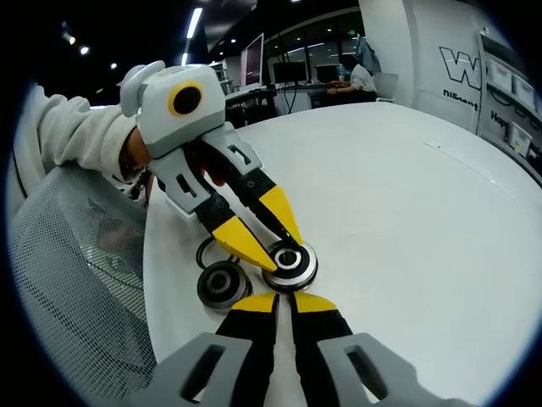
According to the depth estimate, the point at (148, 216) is 23.3 centimetres from the camera.
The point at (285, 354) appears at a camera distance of 8.8 centimetres.
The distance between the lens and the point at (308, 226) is 17.2 centimetres.
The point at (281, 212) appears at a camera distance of 13.0 centimetres.
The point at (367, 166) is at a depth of 24.3 centimetres.
